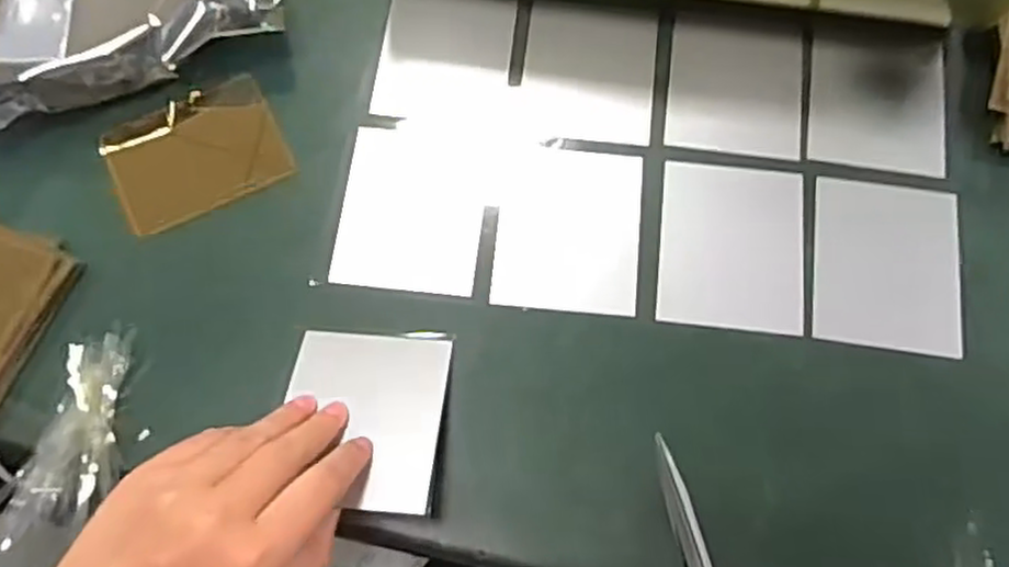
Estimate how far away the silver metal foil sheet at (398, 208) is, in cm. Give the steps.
Edge pixels: (423, 127), (398, 290)
True span ≈ 9.5 cm
Span in the image = √((423 − 398)² + (290 − 127)²) = 165 px
Focal length ≈ 780 px
Depth = focal length × true span / span in the image = 780 × 9.5 / 165 = 44.9 cm
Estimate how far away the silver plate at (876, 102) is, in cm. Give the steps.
Edge pixels: (876, 32), (876, 170)
True span ≈ 8.3 cm
Span in the image = 170 − 32 = 138 px
Depth = focal length × true span / span in the image = 780 × 8.3 / 138 = 46.9 cm
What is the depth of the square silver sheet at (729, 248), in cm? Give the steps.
Edge pixels: (731, 166), (732, 329)
True span ≈ 9.3 cm
Span in the image = √((732 − 731)² + (329 − 166)²) = 163 px
Depth = focal length × true span / span in the image = 780 × 9.3 / 163 = 44.5 cm
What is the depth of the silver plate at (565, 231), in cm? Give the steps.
Edge pixels: (565, 149), (565, 311)
True span ≈ 9.3 cm
Span in the image = 311 − 149 = 162 px
Depth = focal length × true span / span in the image = 780 × 9.3 / 162 = 44.8 cm
